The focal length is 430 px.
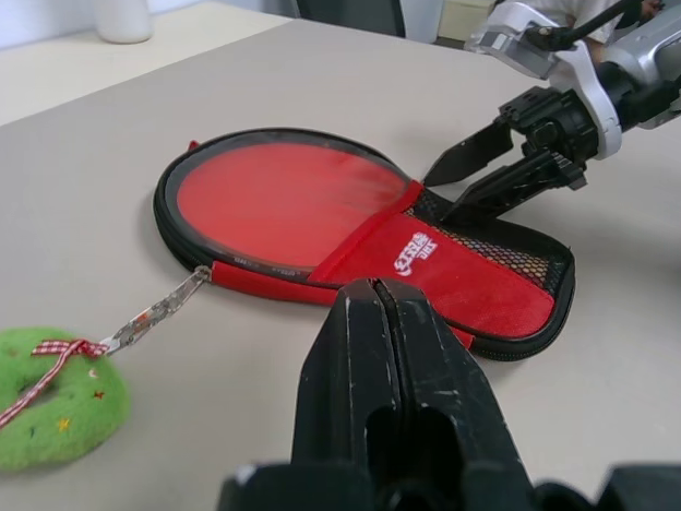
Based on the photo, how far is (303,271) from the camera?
9.32 inches

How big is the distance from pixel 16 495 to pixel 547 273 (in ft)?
0.896

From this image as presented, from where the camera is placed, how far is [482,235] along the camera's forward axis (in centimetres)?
27.9

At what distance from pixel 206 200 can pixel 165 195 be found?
0.086 ft

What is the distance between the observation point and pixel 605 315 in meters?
0.252

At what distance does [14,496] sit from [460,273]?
0.220m

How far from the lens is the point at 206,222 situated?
0.864ft

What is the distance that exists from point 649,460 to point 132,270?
10.92 inches

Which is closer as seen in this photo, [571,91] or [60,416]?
[60,416]

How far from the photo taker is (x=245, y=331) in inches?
8.72

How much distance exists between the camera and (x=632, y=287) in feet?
0.893

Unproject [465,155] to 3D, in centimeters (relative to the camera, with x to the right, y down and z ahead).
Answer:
(9.5, -7.6, 32.8)

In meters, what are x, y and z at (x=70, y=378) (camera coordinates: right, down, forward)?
(-0.109, 0.050, 0.171)

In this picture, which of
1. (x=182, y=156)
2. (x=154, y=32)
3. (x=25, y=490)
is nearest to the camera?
(x=25, y=490)

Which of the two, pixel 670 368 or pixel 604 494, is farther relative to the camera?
pixel 670 368

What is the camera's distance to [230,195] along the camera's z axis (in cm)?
29.0

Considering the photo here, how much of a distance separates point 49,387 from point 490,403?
17.8 centimetres

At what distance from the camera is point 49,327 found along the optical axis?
21.2 centimetres

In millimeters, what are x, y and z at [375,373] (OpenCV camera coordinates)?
(5, 17, 63)

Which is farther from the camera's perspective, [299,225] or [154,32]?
[154,32]

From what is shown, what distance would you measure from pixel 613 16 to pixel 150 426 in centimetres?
30.6

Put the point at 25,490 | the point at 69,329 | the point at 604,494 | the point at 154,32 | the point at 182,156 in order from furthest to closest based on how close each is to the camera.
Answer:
the point at 154,32 → the point at 182,156 → the point at 69,329 → the point at 25,490 → the point at 604,494

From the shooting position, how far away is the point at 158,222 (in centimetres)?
26.8
